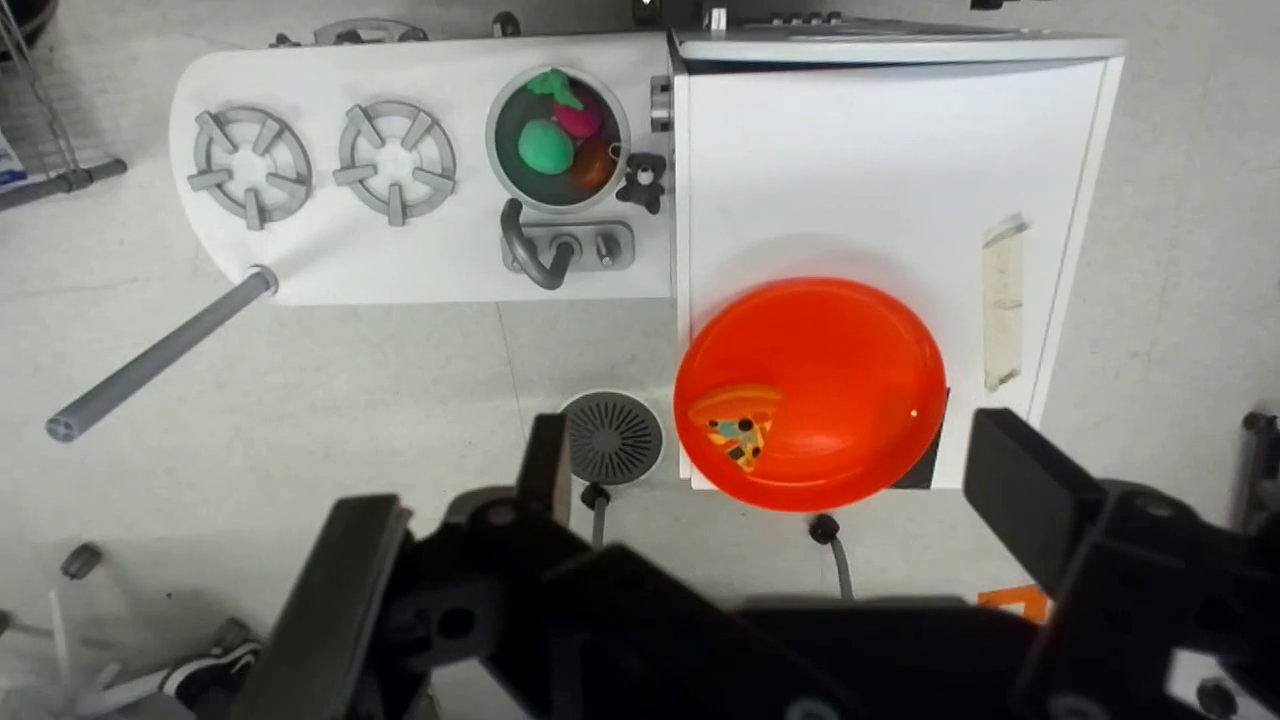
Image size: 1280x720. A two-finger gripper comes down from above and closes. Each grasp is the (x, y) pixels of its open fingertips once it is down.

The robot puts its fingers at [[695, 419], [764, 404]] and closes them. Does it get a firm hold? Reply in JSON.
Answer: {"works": false, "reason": "too_narrow"}

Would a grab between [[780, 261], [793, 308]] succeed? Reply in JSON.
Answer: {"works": true}

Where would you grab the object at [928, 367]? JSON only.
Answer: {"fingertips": [[670, 429], [791, 394]]}

